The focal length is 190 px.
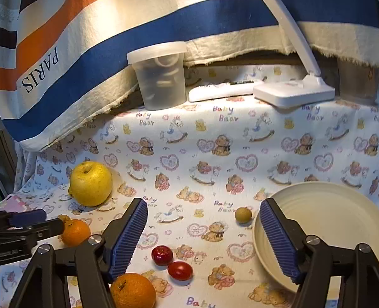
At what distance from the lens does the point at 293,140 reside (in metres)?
0.262

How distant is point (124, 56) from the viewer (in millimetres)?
298

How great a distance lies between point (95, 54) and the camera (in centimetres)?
26.1

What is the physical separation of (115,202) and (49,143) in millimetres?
197

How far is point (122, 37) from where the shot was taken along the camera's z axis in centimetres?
28.3

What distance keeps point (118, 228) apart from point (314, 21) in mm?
314

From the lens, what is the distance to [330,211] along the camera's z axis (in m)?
0.217

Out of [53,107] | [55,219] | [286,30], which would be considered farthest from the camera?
[53,107]

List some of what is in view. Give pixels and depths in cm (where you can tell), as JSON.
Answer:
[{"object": "cream plate", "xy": [323, 237]}, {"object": "lidded plastic tub", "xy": [159, 76], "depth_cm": 29.0}, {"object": "red fruits", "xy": [162, 255], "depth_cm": 20.7}, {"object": "white desk lamp", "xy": [293, 92], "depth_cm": 23.1}, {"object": "hanging striped cloth", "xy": [140, 16], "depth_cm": 29.8}]

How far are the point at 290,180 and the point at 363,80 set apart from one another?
0.710ft

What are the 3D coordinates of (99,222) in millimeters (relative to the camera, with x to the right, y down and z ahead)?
(-157, 118, 294)

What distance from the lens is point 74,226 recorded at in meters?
0.235

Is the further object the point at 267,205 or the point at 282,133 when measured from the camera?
the point at 282,133

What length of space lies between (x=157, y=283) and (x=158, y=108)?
10.29 inches

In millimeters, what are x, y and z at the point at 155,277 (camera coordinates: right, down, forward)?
(-43, 148, 196)

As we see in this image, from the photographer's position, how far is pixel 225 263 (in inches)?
7.93

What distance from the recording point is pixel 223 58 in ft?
0.969

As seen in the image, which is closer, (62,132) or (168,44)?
(168,44)
